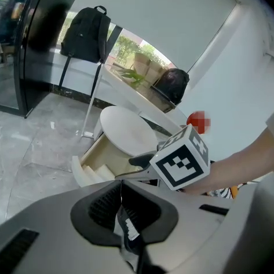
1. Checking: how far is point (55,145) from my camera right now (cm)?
approx. 39.3 centimeters
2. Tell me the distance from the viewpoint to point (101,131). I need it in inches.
approx. 18.6 inches
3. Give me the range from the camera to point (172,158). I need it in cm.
approx. 12.6 centimeters
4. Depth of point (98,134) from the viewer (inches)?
approx. 19.4 inches
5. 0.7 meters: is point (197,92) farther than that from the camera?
yes
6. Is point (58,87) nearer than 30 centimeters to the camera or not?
no
